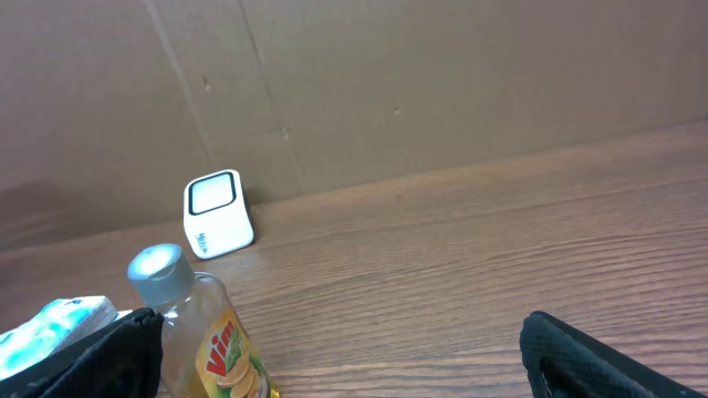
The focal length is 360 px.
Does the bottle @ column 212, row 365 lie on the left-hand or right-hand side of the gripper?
left
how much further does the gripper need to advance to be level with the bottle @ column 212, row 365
85 millimeters
